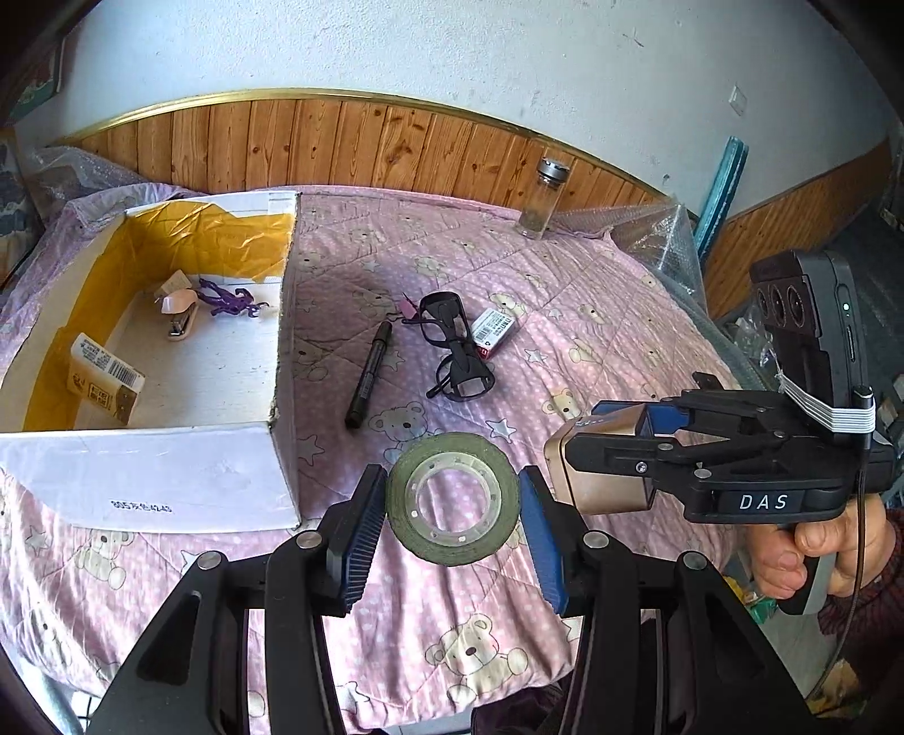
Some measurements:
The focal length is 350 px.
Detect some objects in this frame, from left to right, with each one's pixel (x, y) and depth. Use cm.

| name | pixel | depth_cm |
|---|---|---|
| black marker pen | [355, 415] | 27.5 |
| black glasses | [462, 375] | 32.2 |
| glass jar | [540, 202] | 66.8 |

